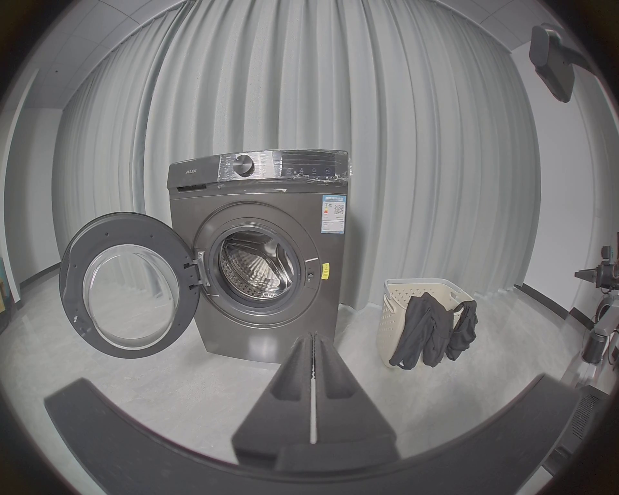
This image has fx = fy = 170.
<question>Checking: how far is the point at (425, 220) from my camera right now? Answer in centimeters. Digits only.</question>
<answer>89.7</answer>
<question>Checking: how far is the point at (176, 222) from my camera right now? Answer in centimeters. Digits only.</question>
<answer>48.8</answer>
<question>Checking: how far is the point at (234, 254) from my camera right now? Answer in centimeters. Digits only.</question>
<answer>71.4</answer>
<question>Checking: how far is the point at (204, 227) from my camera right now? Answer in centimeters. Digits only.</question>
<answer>49.6</answer>
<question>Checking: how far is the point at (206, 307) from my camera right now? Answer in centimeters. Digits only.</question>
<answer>57.6</answer>
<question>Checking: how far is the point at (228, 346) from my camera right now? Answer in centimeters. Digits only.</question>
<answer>63.2</answer>
